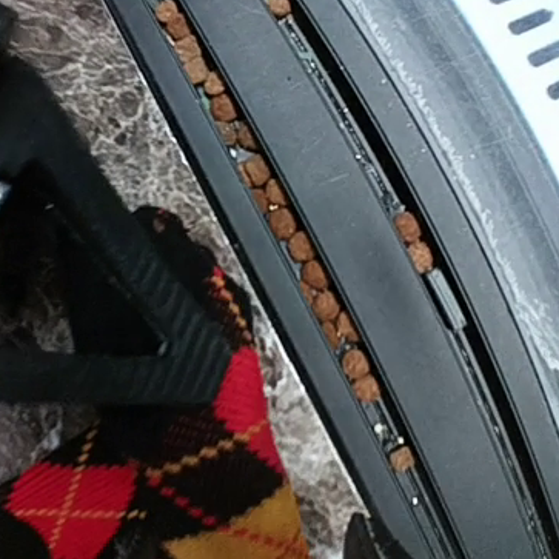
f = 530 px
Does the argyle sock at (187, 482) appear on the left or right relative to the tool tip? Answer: left
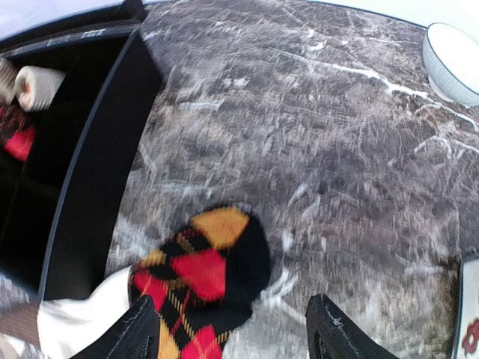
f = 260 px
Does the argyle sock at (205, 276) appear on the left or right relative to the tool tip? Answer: left
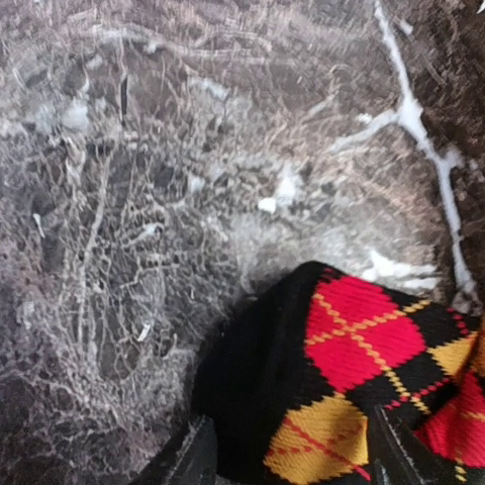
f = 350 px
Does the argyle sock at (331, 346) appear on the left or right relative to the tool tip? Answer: right
